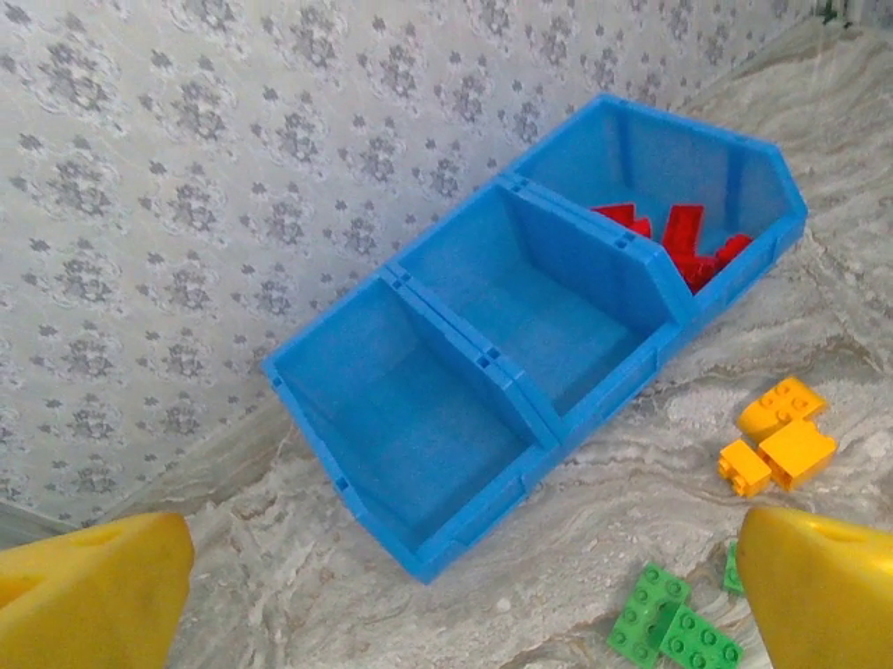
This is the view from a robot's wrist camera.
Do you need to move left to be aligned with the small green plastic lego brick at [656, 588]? nope
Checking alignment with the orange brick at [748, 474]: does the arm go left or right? Pretty sure it's right.
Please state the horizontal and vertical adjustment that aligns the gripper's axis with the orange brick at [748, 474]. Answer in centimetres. Move the gripper 21.0 centimetres right and 18.9 centimetres down.
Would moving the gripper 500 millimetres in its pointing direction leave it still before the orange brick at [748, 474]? nope
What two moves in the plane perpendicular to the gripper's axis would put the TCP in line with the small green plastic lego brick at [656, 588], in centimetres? You'd move 13.9 centimetres right and 25.3 centimetres down.
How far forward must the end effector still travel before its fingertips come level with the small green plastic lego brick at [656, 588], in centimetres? Still 20.0 centimetres.
